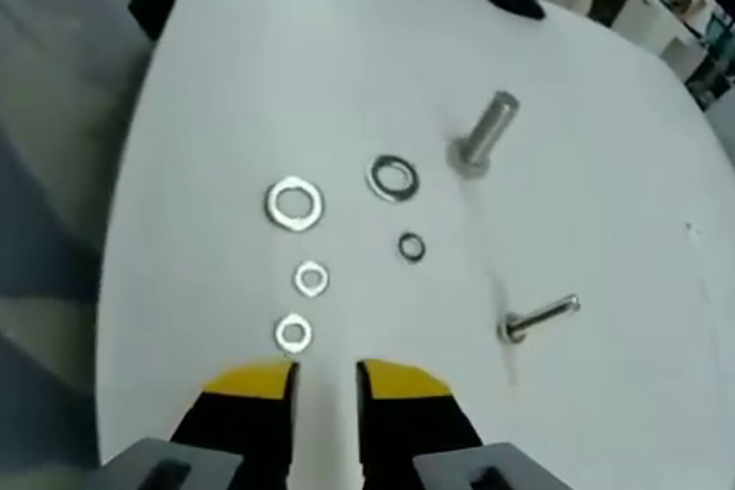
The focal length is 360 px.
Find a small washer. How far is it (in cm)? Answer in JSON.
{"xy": [388, 161], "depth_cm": 23.8}
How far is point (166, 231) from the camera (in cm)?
19.5
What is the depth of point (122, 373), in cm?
15.1
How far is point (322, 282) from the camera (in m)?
0.191
